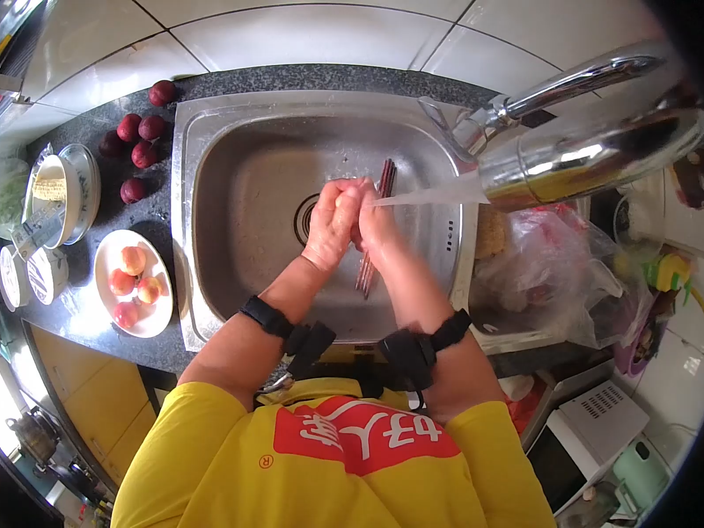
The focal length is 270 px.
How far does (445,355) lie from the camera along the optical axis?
27.2 centimetres

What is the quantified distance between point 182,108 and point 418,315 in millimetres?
421

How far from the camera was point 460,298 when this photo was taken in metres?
0.386

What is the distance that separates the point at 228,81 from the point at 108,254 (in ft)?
1.078

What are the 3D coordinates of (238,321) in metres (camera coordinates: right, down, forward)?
(-0.126, 0.066, 0.280)

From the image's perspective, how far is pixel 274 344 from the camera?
11.38 inches

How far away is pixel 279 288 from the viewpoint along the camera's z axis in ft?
1.021

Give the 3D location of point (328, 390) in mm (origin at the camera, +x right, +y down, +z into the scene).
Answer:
(-28, 168, 332)

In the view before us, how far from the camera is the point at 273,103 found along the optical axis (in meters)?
0.304

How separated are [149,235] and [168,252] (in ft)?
0.150

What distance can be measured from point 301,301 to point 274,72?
0.315m

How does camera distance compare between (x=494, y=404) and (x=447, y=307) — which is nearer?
(x=494, y=404)

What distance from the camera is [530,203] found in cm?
42.3

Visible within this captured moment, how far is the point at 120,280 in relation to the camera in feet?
0.970

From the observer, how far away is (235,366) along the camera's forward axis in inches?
10.01

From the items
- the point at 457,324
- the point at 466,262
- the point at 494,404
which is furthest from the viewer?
the point at 466,262

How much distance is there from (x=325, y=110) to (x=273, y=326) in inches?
11.02

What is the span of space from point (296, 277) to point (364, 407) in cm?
17.0

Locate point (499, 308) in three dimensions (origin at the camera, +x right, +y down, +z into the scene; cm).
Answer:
(31.1, 9.2, 50.5)

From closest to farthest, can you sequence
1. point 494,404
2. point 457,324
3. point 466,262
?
point 494,404
point 457,324
point 466,262

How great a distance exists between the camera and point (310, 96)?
0.307 meters
